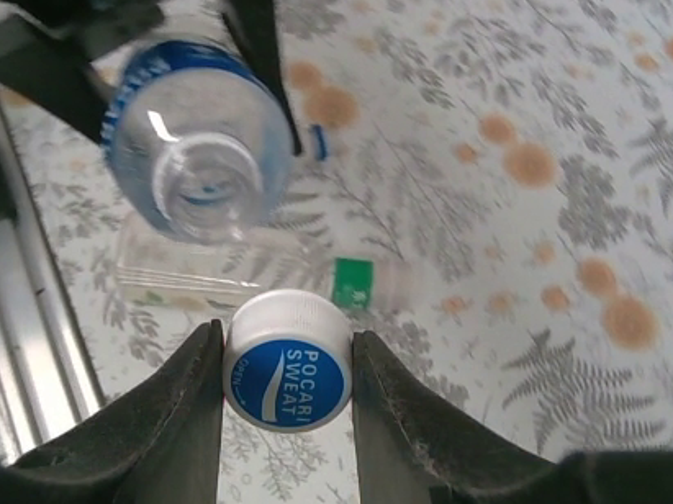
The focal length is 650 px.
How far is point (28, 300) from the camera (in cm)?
48.4
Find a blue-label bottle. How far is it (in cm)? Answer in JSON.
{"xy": [202, 180], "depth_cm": 19.4}
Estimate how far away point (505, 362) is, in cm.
46.6
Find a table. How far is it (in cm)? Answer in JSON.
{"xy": [557, 66], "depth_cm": 57.4}
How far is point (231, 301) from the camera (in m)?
0.48
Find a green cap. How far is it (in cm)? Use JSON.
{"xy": [356, 283], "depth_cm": 44.3}
